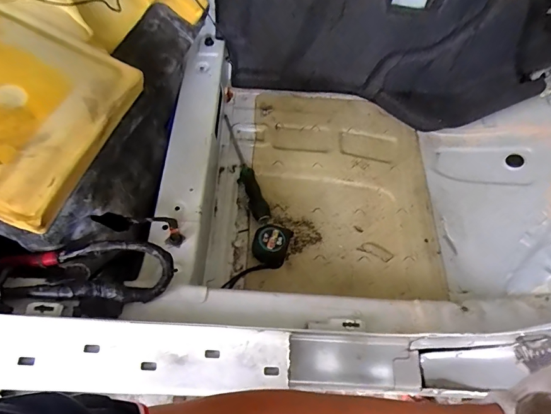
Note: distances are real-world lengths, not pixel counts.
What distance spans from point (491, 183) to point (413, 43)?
0.325 meters

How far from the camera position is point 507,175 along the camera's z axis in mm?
755

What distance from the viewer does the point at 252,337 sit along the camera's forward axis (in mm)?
498

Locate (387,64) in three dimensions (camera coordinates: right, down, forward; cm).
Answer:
(24.0, -30.6, 80.3)

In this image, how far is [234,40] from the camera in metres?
0.793

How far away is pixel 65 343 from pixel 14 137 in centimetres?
26.7

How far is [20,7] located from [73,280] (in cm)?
41.4

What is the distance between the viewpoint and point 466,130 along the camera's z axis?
828 millimetres

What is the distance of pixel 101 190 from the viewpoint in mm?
558

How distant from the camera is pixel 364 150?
802 mm

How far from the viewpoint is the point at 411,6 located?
30.14 inches

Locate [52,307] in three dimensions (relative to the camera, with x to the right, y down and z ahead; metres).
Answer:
(-0.286, 0.129, 0.482)

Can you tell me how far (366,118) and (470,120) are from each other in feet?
0.699

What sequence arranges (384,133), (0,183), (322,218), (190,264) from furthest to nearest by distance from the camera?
(384,133) → (322,218) → (190,264) → (0,183)

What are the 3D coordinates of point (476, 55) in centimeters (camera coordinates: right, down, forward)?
(41.0, -30.9, 76.5)

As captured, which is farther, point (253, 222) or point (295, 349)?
point (253, 222)

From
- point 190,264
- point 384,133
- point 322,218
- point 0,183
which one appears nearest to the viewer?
point 0,183

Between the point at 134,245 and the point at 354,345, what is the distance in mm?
335

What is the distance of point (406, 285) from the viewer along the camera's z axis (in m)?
0.669

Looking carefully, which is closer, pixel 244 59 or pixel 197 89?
pixel 197 89

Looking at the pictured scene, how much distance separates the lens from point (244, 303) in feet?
1.729

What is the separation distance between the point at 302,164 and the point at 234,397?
1.632ft

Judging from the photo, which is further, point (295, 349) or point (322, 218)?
point (322, 218)
